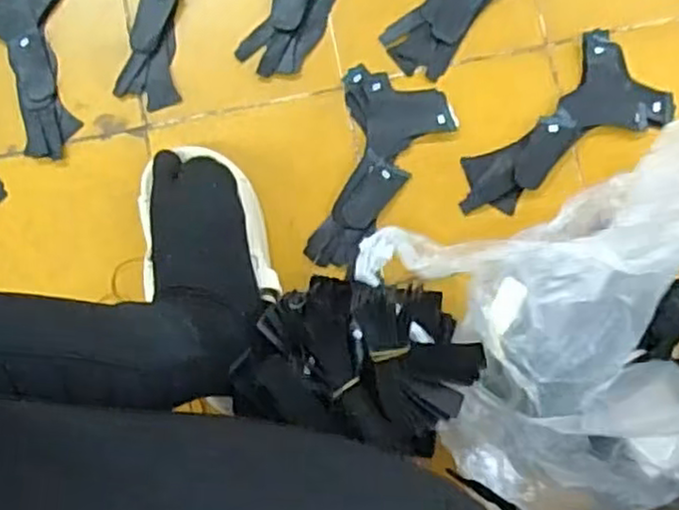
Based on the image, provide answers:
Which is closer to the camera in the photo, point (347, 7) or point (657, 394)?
point (657, 394)

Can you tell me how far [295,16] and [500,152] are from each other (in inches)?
9.17

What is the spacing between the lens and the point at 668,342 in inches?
25.16

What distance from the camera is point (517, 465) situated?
57.5 cm

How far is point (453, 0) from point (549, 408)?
15.47 inches

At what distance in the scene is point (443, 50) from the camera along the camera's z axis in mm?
703

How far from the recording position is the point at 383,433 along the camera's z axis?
0.565 metres

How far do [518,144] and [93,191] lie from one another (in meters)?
0.399

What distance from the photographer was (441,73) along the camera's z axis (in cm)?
70.1

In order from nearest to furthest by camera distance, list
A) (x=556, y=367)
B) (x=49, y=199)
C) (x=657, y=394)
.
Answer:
(x=556, y=367) < (x=657, y=394) < (x=49, y=199)

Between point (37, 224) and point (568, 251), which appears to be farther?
point (37, 224)

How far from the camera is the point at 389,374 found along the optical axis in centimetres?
56.4

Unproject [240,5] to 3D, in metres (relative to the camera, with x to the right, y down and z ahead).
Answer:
(-0.096, -0.241, 0.699)

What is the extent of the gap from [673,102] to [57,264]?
589 mm

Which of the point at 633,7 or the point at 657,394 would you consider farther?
the point at 633,7

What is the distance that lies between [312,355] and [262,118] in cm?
25.2

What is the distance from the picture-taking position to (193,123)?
680 mm

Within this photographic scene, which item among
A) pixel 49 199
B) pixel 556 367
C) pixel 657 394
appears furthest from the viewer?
pixel 49 199

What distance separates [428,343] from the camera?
1.957 ft

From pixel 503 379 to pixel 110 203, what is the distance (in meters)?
0.389

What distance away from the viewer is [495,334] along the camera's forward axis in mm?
570

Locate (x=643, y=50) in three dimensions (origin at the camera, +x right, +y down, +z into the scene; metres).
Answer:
(0.281, -0.190, 0.710)

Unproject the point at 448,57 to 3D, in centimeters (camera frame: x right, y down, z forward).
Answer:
(10.2, -18.6, 70.2)
